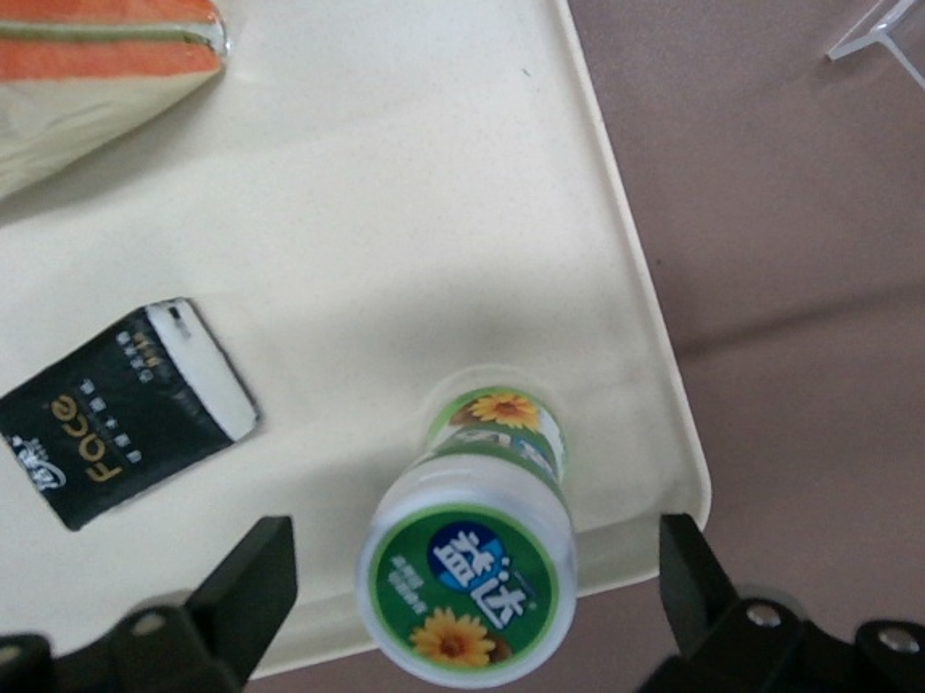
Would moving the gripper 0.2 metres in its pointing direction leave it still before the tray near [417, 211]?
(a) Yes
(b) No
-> b
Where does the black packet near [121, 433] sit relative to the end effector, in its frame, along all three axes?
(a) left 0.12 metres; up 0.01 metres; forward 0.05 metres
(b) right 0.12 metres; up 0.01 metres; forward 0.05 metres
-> a
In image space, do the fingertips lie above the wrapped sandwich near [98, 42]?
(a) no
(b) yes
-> a
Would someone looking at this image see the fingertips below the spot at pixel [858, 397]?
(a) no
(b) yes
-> b
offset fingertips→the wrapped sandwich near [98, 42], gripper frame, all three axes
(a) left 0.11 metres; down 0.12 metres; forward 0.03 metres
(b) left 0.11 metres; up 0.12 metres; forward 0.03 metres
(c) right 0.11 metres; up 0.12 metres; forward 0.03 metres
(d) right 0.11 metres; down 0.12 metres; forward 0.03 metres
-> b
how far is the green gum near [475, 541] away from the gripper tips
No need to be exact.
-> 0.01 metres
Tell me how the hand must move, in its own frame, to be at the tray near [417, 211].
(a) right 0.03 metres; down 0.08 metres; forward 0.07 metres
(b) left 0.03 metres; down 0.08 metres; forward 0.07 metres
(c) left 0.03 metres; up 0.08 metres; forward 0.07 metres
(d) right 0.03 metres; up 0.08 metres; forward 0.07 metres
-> c
